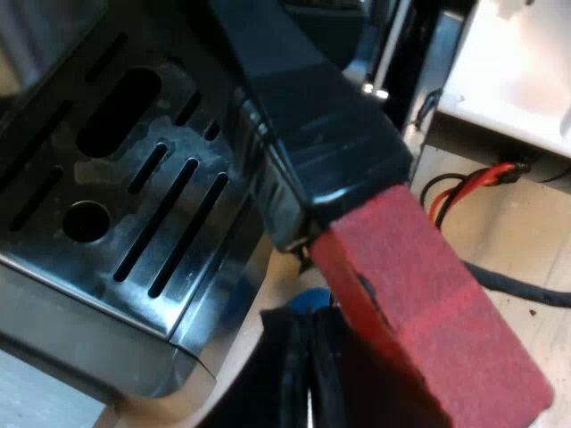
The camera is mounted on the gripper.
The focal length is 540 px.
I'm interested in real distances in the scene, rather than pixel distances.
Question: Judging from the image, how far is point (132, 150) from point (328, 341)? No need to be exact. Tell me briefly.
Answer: It comes to 18 centimetres.

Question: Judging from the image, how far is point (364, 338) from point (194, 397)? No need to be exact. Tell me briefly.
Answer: It comes to 16 centimetres.

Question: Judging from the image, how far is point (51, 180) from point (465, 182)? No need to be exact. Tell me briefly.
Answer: It comes to 24 centimetres.

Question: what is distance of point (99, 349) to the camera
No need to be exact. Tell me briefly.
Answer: The depth is 21 centimetres.

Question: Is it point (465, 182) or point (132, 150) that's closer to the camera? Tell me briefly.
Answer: That would be point (132, 150).

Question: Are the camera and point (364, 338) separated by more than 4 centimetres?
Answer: Yes

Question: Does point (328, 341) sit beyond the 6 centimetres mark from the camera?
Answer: Yes

